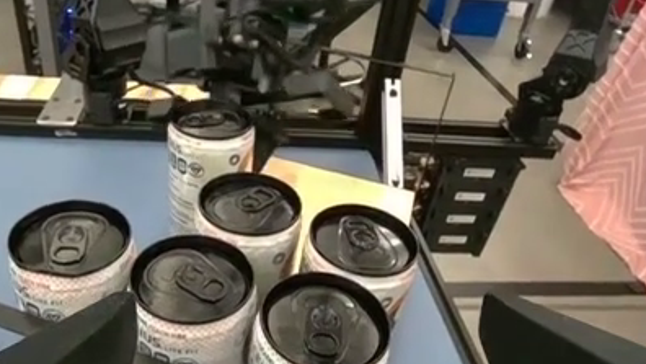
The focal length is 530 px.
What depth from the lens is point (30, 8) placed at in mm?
2687

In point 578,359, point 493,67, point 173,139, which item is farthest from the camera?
point 493,67

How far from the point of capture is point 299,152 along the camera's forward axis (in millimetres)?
724

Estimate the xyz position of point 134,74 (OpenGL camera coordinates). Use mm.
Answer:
(-241, 137, -660)

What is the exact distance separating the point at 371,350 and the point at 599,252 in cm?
234.7

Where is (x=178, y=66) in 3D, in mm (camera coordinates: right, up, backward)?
(-119, 94, -427)

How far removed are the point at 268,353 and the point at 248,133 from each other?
0.17m

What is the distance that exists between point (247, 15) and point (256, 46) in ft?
0.09

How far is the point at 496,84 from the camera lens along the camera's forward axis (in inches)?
139.07

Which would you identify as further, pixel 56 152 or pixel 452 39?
pixel 452 39

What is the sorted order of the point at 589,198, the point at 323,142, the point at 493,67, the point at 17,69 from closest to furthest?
the point at 323,142 < the point at 589,198 < the point at 17,69 < the point at 493,67

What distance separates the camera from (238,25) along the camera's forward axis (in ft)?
1.41

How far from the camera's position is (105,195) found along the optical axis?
580 millimetres

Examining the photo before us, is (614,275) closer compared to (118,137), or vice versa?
(118,137)

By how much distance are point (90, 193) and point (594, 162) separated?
7.868 feet

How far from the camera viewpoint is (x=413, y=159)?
2.582 feet

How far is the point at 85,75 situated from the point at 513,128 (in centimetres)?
60.7

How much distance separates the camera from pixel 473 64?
12.338 feet

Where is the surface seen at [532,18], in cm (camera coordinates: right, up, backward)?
(145.7, 114.1, -400.2)

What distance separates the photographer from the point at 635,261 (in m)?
2.21

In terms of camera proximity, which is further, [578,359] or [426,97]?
[426,97]

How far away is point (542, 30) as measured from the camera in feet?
14.41

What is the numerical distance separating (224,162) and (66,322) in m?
0.25
